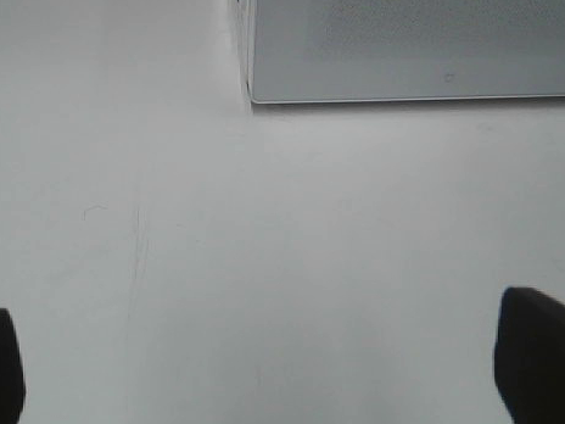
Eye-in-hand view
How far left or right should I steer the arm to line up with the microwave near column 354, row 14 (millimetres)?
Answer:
Right 77 mm
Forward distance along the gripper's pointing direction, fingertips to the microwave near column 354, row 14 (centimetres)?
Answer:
About 37.8 cm
